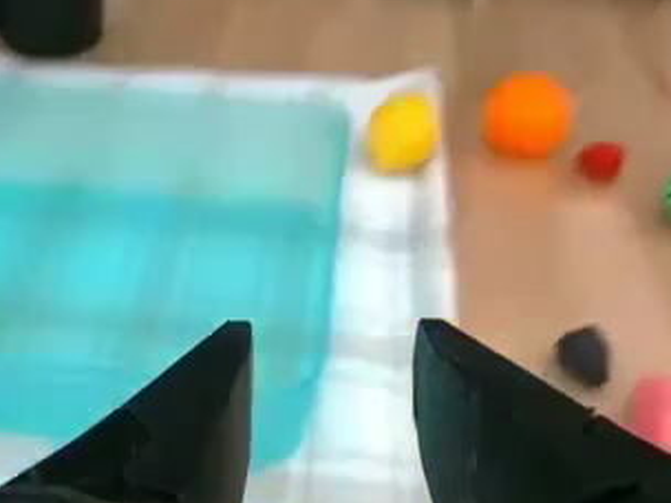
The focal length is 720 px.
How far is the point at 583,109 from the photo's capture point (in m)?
0.52

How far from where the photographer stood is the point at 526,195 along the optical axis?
446mm

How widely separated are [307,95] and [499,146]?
5.34 inches

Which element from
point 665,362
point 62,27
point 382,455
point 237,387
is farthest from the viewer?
point 62,27

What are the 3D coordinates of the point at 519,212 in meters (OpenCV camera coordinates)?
(0.108, -0.023, 0.435)

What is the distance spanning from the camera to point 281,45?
56.3 cm

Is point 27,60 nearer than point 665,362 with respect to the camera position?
No

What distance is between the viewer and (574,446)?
0.07 metres

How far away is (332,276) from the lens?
14.28 inches

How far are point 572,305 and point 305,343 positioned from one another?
0.14m

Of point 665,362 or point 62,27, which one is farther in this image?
point 62,27

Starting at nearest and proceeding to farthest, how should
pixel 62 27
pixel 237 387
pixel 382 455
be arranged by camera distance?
pixel 237 387 < pixel 382 455 < pixel 62 27

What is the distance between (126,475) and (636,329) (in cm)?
35.8

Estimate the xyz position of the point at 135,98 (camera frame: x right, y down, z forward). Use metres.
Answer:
(-0.112, -0.086, 0.389)

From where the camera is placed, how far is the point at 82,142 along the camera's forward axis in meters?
0.41

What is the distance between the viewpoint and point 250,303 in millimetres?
364

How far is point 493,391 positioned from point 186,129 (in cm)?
34.5

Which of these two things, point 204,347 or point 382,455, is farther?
point 382,455

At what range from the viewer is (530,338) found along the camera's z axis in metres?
0.37

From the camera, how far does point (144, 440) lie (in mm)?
67

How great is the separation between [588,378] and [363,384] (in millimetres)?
104

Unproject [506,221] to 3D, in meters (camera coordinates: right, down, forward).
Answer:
(0.099, -0.018, 0.428)

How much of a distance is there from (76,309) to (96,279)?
0.073ft
